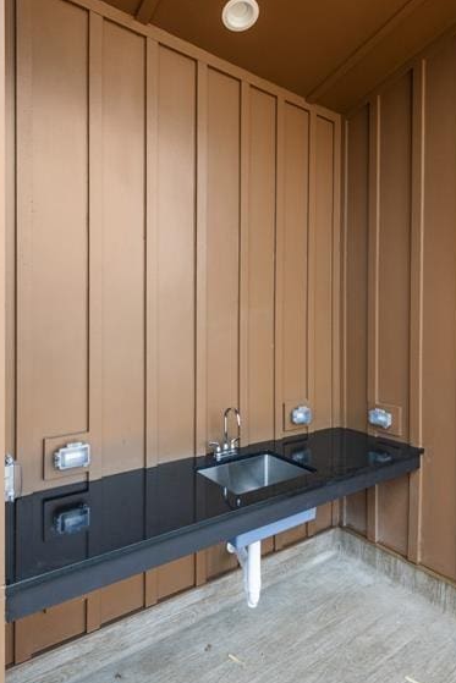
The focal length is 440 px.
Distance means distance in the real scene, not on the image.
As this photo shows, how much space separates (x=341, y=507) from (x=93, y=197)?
2372 mm

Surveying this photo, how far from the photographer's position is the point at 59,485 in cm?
176

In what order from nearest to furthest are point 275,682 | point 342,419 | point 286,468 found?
point 275,682 < point 286,468 < point 342,419

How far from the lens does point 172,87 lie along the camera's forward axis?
81.3 inches

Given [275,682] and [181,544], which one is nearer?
[181,544]

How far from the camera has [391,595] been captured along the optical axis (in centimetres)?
238

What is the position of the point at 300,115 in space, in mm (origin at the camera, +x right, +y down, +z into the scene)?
(425, -1332, 2593)

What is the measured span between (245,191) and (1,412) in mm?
1729

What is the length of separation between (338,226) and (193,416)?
1.55 meters

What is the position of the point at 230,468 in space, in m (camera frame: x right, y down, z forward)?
(0.01, 0.63, 2.15)

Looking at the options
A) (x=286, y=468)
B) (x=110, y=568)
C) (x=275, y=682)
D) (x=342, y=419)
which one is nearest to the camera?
(x=110, y=568)

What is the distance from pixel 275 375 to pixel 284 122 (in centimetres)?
144

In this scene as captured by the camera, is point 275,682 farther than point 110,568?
Yes

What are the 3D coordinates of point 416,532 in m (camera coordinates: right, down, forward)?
(1.03, 1.04, 2.39)

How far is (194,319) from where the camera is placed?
2.15m

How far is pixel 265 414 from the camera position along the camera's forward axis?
2462 millimetres

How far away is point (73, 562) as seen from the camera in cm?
125

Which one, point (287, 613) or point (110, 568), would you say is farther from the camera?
point (287, 613)

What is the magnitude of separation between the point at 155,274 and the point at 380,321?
1.38 meters

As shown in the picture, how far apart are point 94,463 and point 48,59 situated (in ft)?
5.33

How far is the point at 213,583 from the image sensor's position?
2.25 m

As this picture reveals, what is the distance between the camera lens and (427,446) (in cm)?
235

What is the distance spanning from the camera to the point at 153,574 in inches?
80.4
